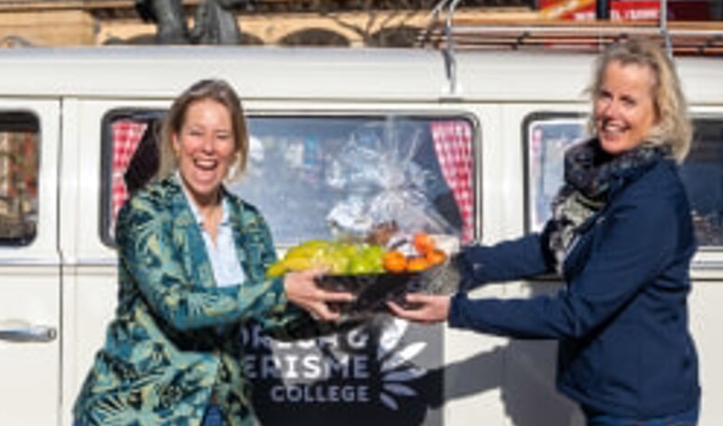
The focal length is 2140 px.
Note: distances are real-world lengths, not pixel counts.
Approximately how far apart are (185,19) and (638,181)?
20552 mm

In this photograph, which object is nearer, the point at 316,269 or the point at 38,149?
the point at 316,269

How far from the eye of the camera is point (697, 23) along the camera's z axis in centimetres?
726

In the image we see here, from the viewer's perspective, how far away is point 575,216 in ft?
18.9

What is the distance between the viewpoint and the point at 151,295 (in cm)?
525

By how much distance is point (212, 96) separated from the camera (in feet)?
17.8

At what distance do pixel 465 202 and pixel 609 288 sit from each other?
48.5 inches

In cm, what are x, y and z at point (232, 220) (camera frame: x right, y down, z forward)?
(-33, 2, 556)

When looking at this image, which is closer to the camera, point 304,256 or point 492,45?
point 304,256

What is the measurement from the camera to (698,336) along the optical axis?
656 cm

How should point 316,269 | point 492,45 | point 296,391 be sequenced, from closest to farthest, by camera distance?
1. point 316,269
2. point 296,391
3. point 492,45

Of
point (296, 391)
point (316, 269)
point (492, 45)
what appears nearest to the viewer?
point (316, 269)

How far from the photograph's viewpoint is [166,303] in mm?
5213

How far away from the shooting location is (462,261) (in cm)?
588

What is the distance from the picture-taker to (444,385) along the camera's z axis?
6528 mm

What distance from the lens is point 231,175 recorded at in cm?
550

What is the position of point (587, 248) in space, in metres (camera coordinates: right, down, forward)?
(0.59, 0.09, 5.57)

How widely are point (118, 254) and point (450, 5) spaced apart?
1.85 metres

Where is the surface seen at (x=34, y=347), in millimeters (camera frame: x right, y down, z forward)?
(-985, 404, 6438)

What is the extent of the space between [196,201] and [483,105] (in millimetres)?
1393

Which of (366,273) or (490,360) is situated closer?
(366,273)

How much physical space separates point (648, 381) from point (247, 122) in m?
1.66

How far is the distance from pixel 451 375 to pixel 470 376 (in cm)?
6
